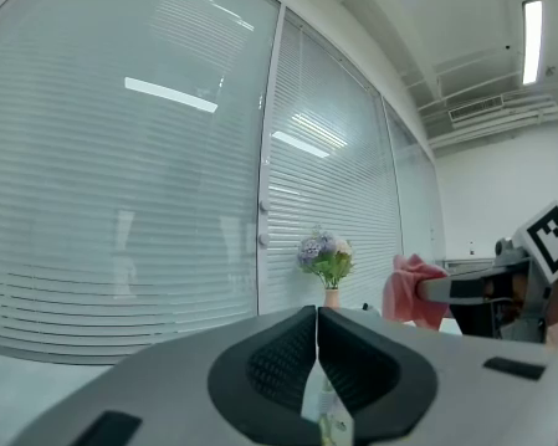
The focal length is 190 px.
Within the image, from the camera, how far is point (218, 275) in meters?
0.48

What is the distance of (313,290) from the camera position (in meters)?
0.65

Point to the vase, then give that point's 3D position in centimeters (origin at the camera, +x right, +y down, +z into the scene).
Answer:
(332, 298), at (15.5, 23.1, 52.8)

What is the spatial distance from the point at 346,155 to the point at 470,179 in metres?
2.97

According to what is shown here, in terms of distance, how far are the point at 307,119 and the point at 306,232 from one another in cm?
48.3

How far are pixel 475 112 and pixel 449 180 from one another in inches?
47.73

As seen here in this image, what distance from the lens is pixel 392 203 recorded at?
3.656 feet

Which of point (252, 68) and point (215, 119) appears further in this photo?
point (252, 68)

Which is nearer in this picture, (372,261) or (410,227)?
(372,261)

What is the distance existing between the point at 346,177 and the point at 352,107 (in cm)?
53.7

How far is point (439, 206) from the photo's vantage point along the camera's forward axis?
224.5cm

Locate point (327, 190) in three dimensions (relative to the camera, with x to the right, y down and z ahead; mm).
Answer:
(197, -134, 742)

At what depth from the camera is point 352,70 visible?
109.9cm

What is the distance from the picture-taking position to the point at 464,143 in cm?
210.2

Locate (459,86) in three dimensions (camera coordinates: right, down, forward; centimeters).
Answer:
(265.7, -213.1, 161.8)

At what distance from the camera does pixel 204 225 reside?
0.47 metres

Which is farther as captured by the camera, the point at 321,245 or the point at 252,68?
the point at 252,68

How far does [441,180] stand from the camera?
7.886 feet

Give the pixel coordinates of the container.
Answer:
(331, 419)
